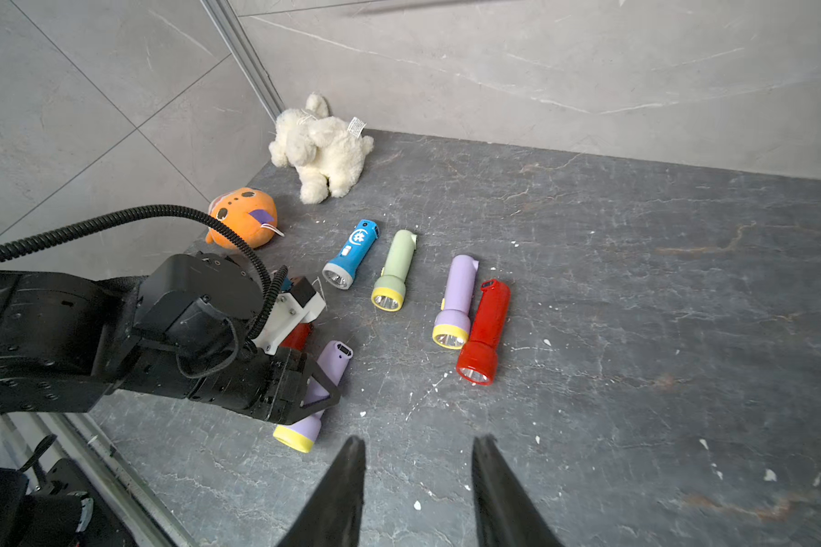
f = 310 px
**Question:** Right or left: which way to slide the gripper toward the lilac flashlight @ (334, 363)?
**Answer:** Left, no doubt.

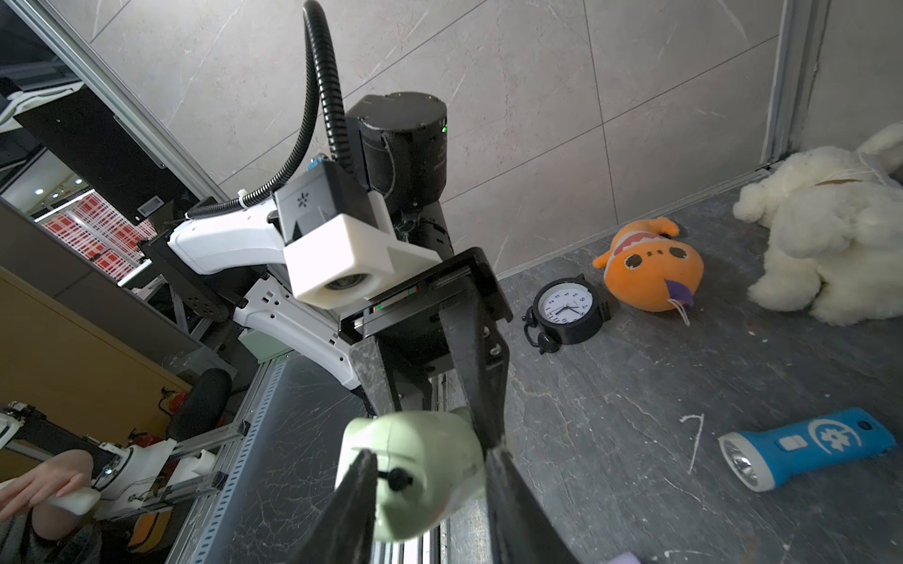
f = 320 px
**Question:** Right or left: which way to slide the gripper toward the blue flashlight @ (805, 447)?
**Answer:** Right, no doubt.

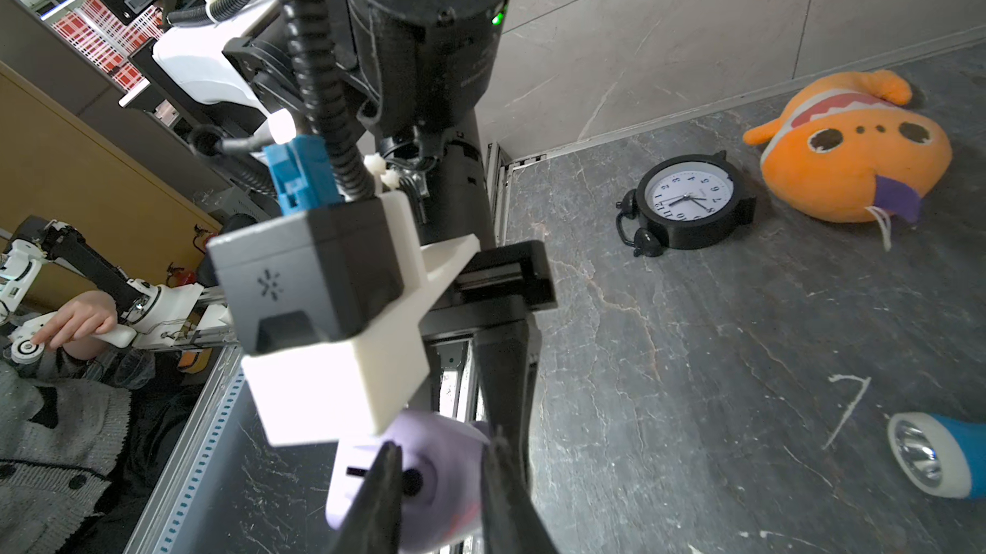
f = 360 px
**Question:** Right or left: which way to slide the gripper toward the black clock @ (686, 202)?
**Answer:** Right, no doubt.

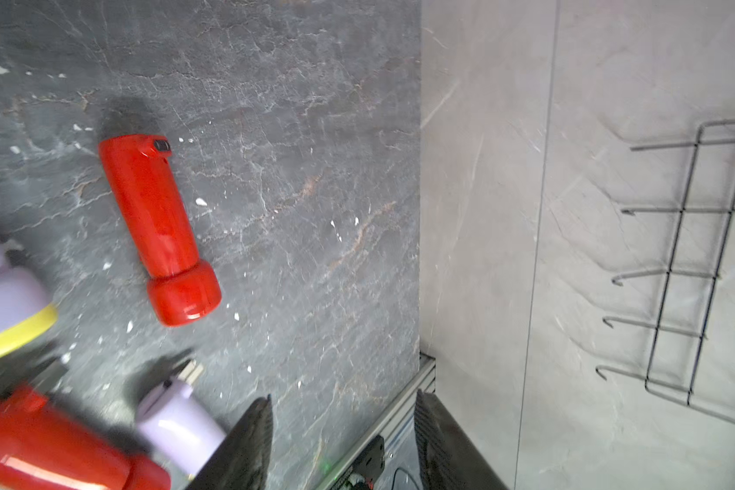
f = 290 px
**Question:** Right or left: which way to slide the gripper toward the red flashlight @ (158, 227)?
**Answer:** Left, no doubt.

